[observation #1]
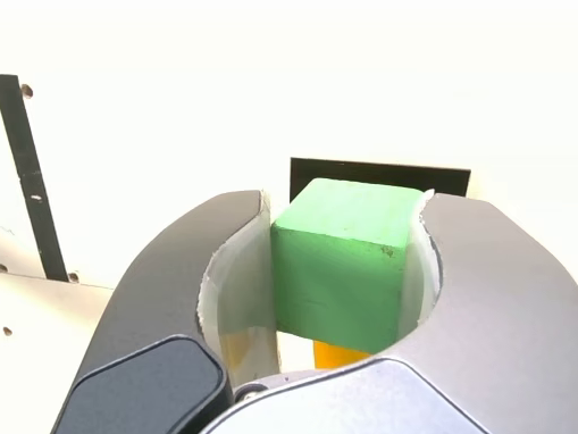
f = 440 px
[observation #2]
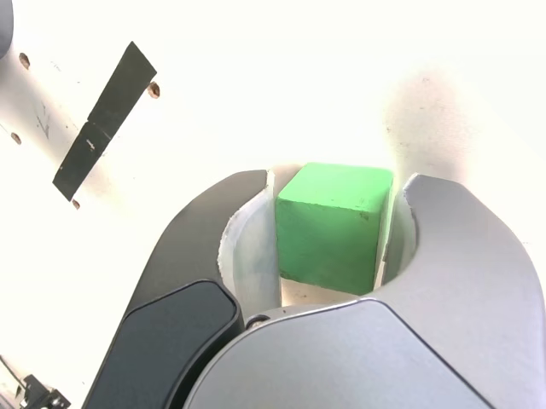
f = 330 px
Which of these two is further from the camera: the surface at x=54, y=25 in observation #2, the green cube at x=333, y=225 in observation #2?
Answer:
the surface at x=54, y=25 in observation #2
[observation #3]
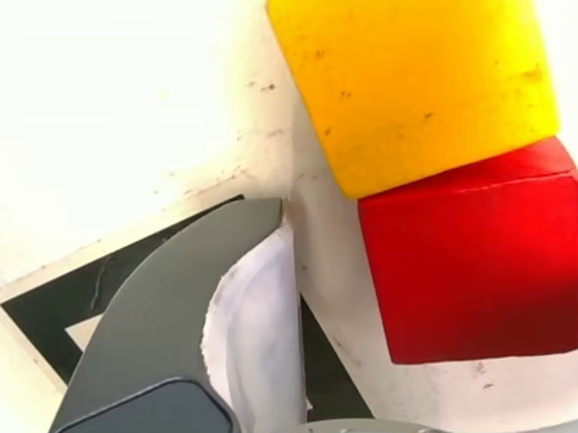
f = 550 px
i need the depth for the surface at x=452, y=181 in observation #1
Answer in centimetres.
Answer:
24 cm
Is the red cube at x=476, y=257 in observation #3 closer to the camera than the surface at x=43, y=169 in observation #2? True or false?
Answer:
true
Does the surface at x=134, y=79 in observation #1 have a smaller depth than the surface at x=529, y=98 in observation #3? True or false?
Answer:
false
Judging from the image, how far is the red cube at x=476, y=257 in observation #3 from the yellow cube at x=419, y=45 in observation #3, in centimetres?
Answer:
4 cm
